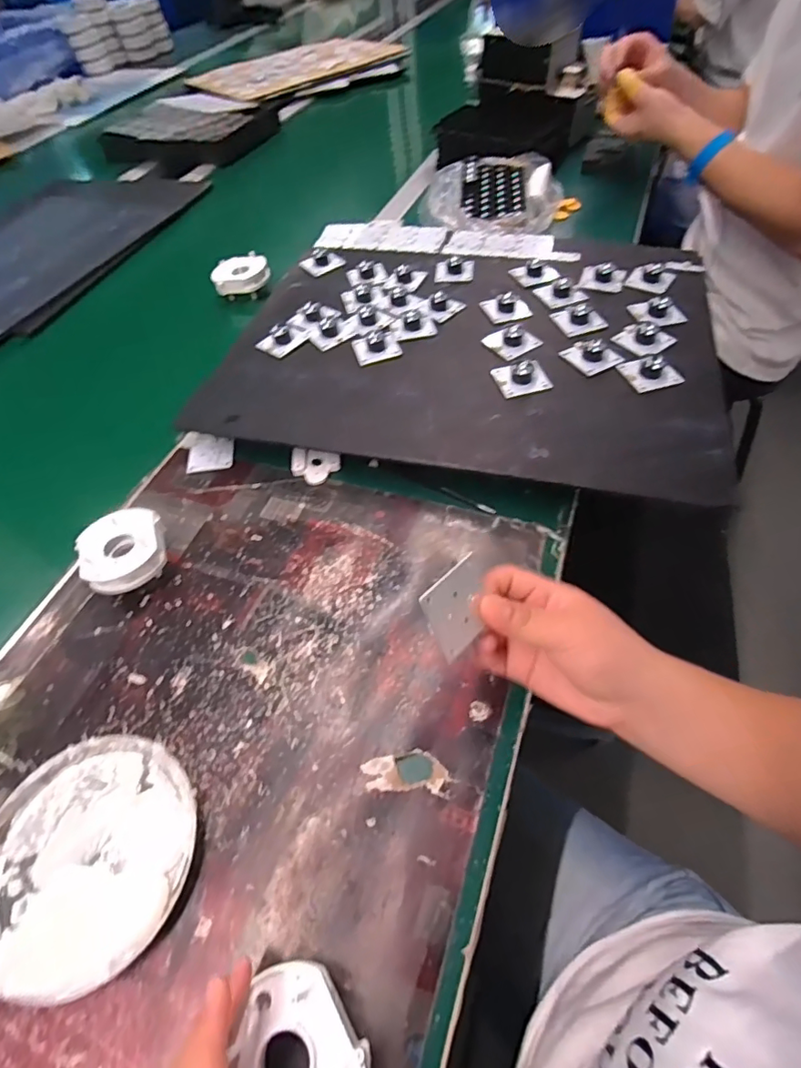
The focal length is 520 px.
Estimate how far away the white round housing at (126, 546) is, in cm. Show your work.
Endpoints: (75, 549), (166, 549)
True span ~ 7.4 cm
Span in pixels = 166 - 75 = 91 px
Distance = focal length * true span / span in pixels = 520 * 7.4 / 91 = 42.3 cm
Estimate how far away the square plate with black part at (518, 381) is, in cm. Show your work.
Endpoints: (497, 387), (545, 373)
True span ~ 4.7 cm
Span in pixels = sqrt((545 - 497)**2 + (387 - 373)**2) = 50 px
Distance = focal length * true span / span in pixels = 520 * 4.7 / 50 = 48.9 cm
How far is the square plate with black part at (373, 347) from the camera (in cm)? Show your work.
Endpoints: (354, 354), (398, 343)
True span ~ 4.6 cm
Span in pixels = sqrt((398 - 354)**2 + (354 - 343)**2) = 45 px
Distance = focal length * true span / span in pixels = 520 * 4.6 / 45 = 53.2 cm
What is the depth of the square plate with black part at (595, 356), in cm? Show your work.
Endpoints: (559, 355), (624, 361)
True span ~ 6.2 cm
Span in pixels = sqrt((624 - 559)**2 + (361 - 355)**2) = 65 px
Distance = focal length * true span / span in pixels = 520 * 6.2 / 65 = 49.6 cm
